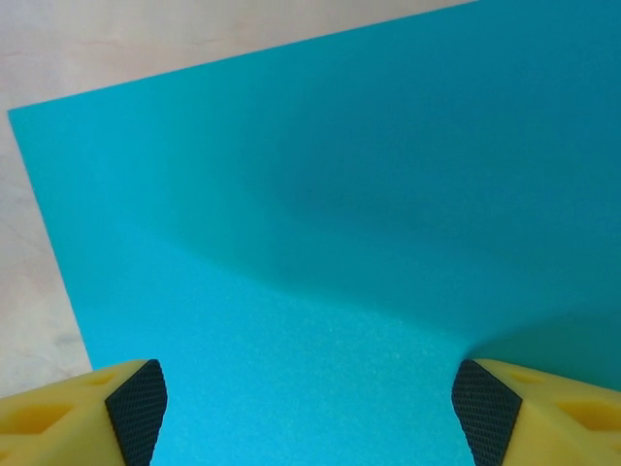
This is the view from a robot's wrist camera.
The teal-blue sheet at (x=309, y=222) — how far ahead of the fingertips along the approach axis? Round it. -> 2 cm
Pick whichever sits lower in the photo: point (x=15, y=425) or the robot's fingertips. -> point (x=15, y=425)
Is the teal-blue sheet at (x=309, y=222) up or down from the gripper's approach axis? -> up
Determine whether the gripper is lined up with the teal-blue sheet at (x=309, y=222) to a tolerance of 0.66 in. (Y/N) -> N
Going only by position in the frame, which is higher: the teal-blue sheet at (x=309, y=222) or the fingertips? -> the teal-blue sheet at (x=309, y=222)
